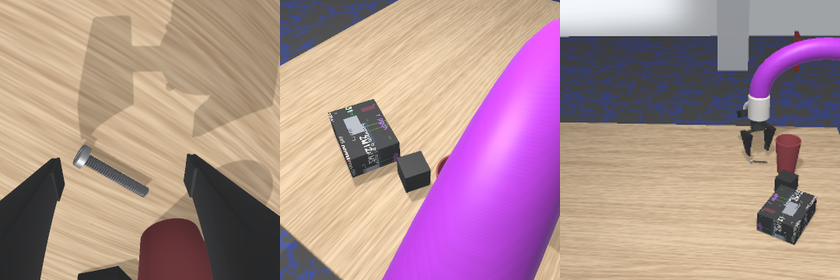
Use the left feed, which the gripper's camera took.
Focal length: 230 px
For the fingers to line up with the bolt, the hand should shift 9 mm left.
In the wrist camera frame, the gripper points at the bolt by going down.
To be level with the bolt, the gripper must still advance 20 mm.
